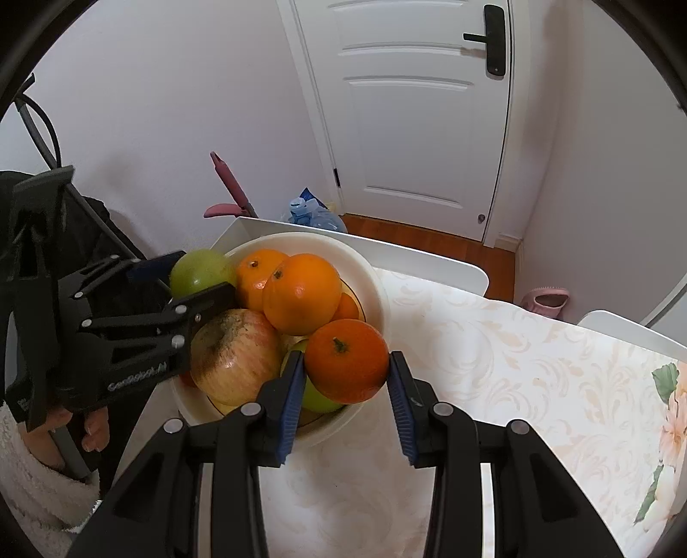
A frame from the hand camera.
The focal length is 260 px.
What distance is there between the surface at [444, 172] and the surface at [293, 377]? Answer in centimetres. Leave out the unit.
111.4
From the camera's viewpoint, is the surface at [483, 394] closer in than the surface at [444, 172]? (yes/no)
yes
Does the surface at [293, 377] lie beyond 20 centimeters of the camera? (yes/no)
no
